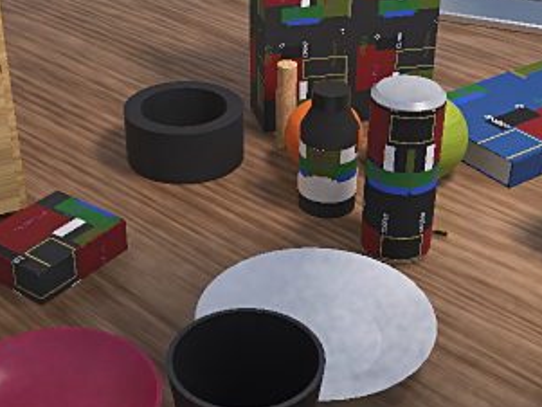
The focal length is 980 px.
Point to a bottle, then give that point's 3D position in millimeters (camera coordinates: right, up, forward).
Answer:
[328, 152], at (44, 40, 751)

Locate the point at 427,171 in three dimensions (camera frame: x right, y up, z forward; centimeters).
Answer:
(11.1, 2.2, 68.9)

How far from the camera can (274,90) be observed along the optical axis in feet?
2.907

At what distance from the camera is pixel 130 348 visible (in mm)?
612

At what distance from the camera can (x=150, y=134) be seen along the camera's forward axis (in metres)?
0.807

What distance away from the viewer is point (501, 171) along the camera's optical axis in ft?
2.722

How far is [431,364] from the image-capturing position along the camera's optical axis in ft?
2.086

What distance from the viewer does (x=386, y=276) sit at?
0.685m

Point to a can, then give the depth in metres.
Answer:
(402, 168), 0.682 metres

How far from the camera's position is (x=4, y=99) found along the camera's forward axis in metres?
0.727

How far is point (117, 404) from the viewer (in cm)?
59.5
